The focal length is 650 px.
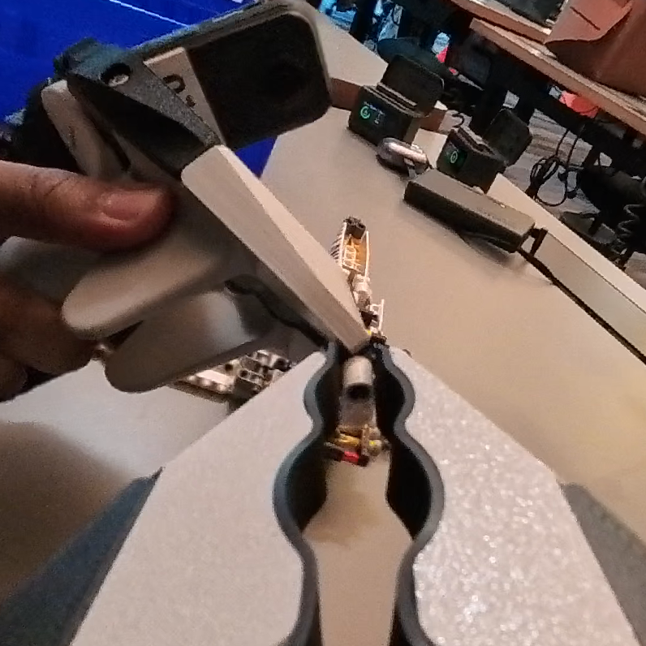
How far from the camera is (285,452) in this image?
0.10 meters

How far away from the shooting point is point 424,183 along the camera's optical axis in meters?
0.69

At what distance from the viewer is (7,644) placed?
0.225 ft

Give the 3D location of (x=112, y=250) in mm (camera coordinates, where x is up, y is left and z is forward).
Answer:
(17, 54, 179)

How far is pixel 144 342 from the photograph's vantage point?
195 mm

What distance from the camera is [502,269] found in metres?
0.64

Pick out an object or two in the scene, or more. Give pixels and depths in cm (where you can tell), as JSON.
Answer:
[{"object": "grey table", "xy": [553, 308], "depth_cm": 60.5}, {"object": "white ladder-like assembly", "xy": [359, 258]}, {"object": "small grey tube-shaped connector", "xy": [357, 385], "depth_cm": 14.2}]

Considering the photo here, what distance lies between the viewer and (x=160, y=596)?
0.07m

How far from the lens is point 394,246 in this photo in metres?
0.59

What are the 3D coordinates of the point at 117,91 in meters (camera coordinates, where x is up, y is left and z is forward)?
(0.057, 0.052, 0.184)

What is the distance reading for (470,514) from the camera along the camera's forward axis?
0.09m
